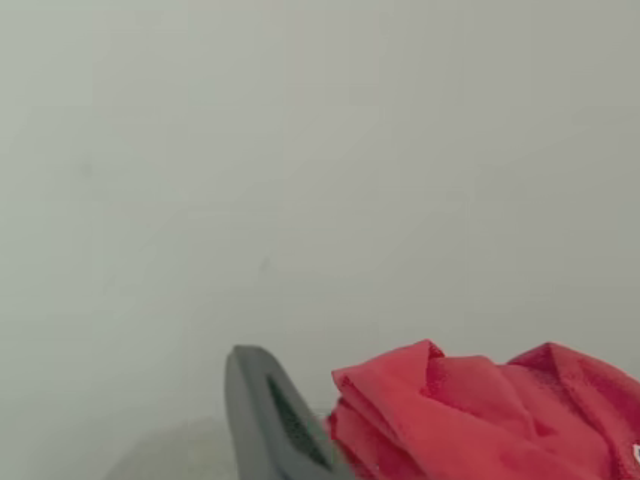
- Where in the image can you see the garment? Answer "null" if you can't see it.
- <525, 453>
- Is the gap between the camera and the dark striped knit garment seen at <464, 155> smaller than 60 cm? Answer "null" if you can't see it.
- null
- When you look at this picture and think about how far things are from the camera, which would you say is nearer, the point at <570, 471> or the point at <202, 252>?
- The point at <570, 471>
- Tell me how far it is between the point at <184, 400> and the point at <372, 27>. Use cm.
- ~37.1 cm
